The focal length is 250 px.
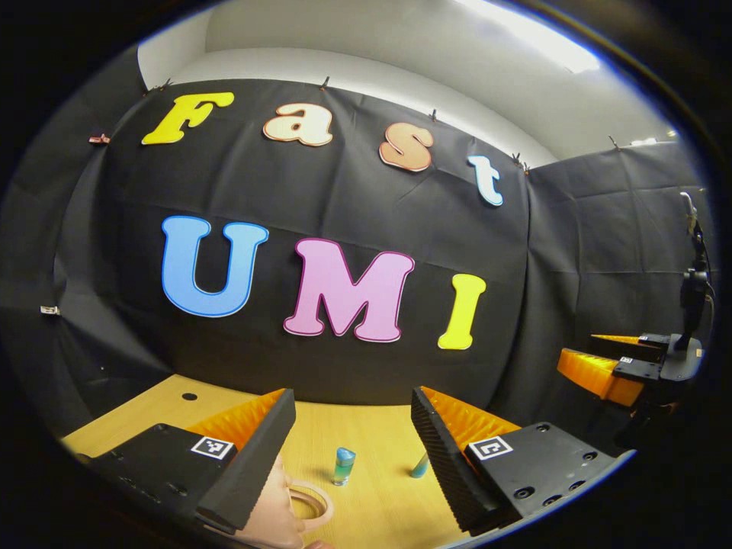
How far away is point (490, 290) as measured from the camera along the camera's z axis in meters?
0.846

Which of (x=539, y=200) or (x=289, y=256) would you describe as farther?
(x=539, y=200)

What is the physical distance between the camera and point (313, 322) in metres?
0.690

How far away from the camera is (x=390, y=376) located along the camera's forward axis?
769 millimetres

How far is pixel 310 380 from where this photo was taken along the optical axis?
71.9cm

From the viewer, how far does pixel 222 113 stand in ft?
1.895

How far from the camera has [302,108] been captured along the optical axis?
0.662 m

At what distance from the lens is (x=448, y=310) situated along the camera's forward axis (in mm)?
801

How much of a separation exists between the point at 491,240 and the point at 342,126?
28.18 inches

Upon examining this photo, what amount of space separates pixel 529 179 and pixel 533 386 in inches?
43.85

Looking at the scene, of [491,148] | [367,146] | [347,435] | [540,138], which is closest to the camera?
[347,435]

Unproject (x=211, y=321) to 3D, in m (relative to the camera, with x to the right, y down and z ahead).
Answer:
(-0.461, 0.157, 0.623)

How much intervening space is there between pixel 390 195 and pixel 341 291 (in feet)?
1.229

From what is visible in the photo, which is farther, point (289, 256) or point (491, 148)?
point (491, 148)

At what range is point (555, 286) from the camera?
79.6cm

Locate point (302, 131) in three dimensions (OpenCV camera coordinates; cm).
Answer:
(-20.6, -53.7, 66.7)

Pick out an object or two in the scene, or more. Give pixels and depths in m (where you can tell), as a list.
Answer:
- wooden table [374,438]: 0.582 m
- teal tube [421,465]
- pink suitcase [279,515]
- small teal bottle [345,465]: 0.354 m

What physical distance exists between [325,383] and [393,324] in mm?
318
